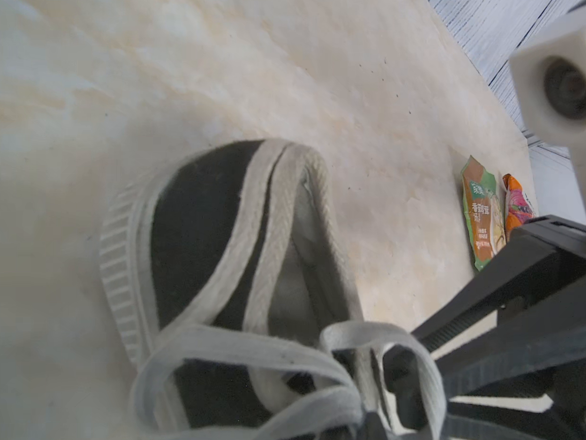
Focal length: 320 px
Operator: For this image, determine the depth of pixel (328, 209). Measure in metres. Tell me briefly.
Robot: The range from the camera to pixel (328, 209) is 0.102 m.
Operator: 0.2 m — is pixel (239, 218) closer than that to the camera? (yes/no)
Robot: yes
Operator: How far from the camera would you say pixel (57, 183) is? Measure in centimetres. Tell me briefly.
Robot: The camera sees pixel (57, 183) at a depth of 13.2 cm.
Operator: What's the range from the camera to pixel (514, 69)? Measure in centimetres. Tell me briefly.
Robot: Relative to the camera, pixel (514, 69) sits at a depth of 8.6 cm.
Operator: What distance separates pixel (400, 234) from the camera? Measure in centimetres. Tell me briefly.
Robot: Pixel (400, 234) lies at roughly 26.0 cm from the camera.
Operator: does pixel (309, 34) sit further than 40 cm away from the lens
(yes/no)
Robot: no
